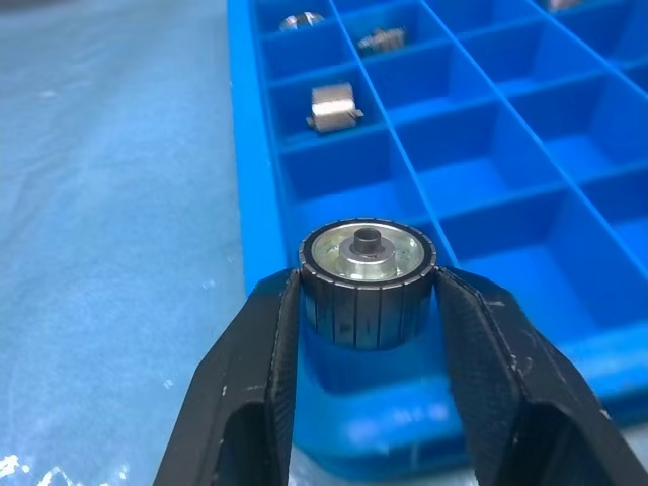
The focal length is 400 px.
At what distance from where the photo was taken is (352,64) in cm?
20.9

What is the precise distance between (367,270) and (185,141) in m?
0.220

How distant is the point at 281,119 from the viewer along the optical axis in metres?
0.217

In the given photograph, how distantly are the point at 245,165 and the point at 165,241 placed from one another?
0.088 meters

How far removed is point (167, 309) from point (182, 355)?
2.8 cm

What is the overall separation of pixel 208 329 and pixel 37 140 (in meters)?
0.260

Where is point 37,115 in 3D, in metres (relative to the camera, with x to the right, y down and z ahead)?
(-0.253, -0.116, 0.340)

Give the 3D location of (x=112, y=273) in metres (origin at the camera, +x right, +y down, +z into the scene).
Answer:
(-0.114, 0.014, 0.210)

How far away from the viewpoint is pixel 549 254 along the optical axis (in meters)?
0.158

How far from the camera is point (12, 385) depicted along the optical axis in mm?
179

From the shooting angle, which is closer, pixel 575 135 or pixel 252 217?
pixel 252 217

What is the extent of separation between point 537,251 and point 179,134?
0.242 m

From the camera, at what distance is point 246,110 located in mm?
182

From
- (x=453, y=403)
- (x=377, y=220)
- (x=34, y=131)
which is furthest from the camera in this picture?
(x=34, y=131)

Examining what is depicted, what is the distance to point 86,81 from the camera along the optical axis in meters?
0.362

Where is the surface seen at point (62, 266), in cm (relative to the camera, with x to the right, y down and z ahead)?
(-14.9, 1.1, 22.0)

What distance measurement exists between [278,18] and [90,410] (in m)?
0.266

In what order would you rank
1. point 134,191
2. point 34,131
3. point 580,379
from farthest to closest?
point 34,131 → point 134,191 → point 580,379

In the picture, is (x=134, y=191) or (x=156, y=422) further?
(x=134, y=191)

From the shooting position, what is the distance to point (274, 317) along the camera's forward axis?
75 millimetres

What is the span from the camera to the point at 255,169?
0.153m

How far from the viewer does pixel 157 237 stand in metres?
0.221

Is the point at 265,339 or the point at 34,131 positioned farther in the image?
the point at 34,131
